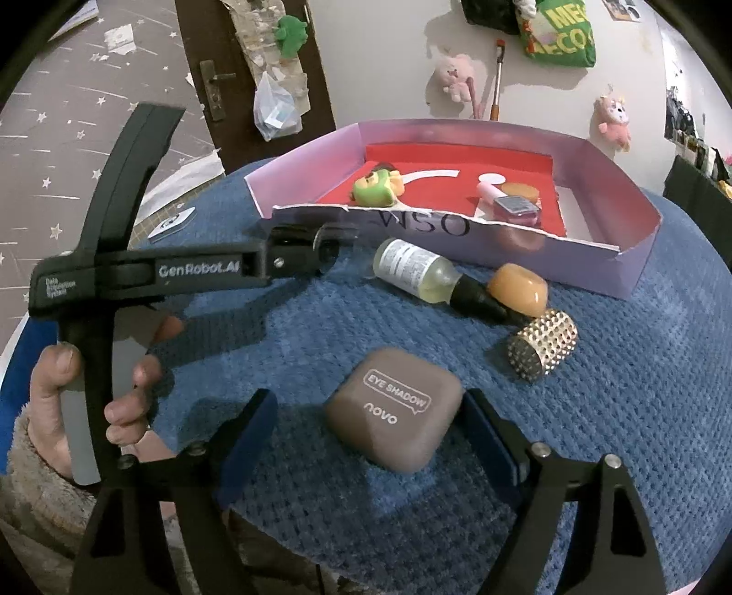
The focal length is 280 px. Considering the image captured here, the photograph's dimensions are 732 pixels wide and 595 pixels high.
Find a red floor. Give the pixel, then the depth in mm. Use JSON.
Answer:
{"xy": [488, 164], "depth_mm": 290}

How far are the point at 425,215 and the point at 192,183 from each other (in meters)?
0.83

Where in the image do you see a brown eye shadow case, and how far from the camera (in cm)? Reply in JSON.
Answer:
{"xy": [394, 408], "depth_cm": 10.5}

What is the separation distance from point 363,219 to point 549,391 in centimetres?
15.0

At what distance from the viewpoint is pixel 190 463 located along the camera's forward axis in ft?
0.20

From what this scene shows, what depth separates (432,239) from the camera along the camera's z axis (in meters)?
0.17

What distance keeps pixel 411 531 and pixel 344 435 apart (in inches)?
1.93

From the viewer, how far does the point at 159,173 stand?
21.62 inches

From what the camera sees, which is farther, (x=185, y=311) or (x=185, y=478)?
(x=185, y=311)

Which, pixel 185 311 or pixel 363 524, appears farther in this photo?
pixel 185 311

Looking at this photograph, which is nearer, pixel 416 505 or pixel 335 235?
pixel 416 505

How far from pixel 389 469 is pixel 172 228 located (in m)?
0.46

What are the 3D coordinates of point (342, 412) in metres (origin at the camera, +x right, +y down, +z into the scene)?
(-0.010, 0.039, 0.110)

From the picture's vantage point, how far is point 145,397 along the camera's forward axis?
0.393 ft

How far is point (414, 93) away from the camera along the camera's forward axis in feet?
3.32

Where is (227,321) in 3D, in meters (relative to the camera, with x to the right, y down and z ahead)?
(-0.100, 0.003, 0.185)

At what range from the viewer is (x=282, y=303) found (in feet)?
0.61

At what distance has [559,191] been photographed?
245 mm

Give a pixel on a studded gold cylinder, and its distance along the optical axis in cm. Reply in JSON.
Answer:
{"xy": [545, 346], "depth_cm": 10.4}

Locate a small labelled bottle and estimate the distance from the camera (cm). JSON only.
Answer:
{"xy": [417, 273], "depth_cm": 15.2}

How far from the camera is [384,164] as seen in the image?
289 mm
